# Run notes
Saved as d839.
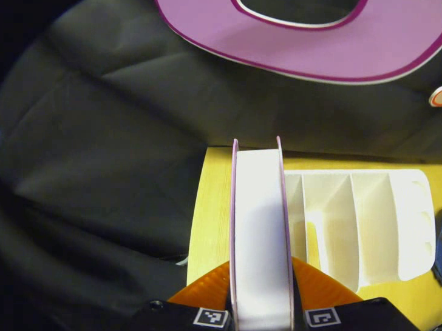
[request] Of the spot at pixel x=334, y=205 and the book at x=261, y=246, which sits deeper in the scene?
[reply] the spot at pixel x=334, y=205
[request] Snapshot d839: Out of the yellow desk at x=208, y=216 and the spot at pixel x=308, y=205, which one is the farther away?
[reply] the yellow desk at x=208, y=216
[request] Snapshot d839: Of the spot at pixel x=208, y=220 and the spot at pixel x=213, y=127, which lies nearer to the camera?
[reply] the spot at pixel x=213, y=127
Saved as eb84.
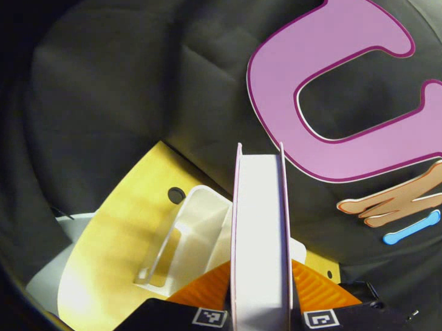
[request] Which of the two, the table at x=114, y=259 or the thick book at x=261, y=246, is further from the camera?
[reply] the table
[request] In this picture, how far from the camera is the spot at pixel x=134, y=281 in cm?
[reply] 35.0cm
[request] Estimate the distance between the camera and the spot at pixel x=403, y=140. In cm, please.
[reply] 17.6cm
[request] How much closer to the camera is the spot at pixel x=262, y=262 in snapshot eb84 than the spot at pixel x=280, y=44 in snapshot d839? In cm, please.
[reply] 6.6cm
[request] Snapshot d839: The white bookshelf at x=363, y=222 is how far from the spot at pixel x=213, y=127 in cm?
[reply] 42.4cm
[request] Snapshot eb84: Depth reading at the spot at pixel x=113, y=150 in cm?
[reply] 52.9cm
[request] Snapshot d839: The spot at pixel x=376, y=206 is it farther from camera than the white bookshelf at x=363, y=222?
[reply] no
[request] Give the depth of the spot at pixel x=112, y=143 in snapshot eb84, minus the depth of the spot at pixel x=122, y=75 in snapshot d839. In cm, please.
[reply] 24.6cm
